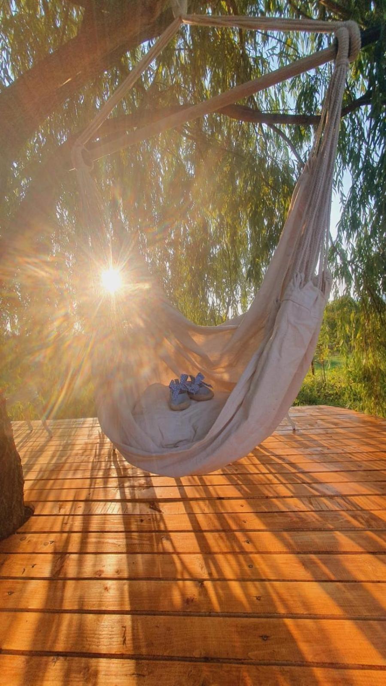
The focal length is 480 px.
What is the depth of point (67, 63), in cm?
153.8
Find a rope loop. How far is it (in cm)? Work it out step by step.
Pixel: (348, 42)
Edge pixels: (345, 64), (350, 20)
Apparent size = sqrt((350 - 345)^2 + (64 - 20)^2) = 44 px
Real size: about 13.5 cm
Distance from the camera = focal length * real size / apparent size = 480 * 13.5 / 44 = 147.3 cm
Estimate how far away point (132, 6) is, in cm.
151.9
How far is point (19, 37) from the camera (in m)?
2.121
